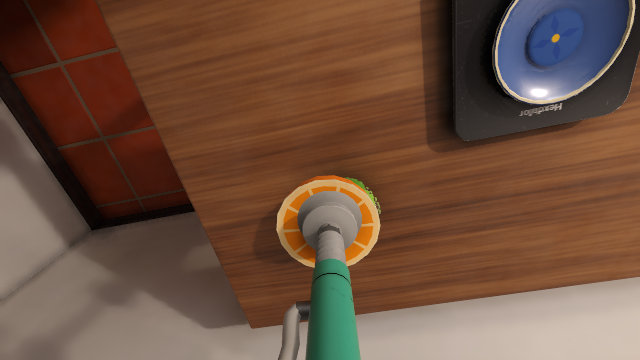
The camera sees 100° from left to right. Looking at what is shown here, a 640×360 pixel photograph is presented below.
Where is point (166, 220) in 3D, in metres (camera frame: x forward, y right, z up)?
(1.141, -0.645, -0.170)

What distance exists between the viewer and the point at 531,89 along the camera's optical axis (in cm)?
26.1

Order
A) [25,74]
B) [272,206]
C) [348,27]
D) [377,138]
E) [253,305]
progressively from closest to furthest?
[348,27], [377,138], [272,206], [253,305], [25,74]

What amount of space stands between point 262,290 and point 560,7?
47.3 cm

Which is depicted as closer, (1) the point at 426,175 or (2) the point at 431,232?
(1) the point at 426,175

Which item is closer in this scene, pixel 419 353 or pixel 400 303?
pixel 400 303

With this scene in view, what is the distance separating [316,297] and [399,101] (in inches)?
9.65

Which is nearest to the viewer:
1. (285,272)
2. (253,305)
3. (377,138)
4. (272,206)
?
(377,138)

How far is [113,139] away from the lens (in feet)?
3.608

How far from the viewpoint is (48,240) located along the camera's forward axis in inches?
40.67

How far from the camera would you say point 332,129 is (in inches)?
12.13

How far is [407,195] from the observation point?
13.50 inches

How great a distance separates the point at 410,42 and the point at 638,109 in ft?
0.864

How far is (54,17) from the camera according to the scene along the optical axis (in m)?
0.919

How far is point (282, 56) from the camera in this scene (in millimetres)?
277

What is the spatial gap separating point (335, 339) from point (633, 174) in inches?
17.62

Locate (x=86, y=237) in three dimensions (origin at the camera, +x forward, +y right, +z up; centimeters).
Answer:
(115.8, -99.5, -24.5)

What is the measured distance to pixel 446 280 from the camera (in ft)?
1.322

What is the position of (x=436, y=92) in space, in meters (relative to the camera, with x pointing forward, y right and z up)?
(0.289, 0.124, 0.093)

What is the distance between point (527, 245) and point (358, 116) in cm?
30.0

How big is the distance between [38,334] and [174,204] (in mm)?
606

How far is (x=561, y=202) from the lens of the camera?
0.344 m

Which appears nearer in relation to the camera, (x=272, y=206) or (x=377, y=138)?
(x=377, y=138)
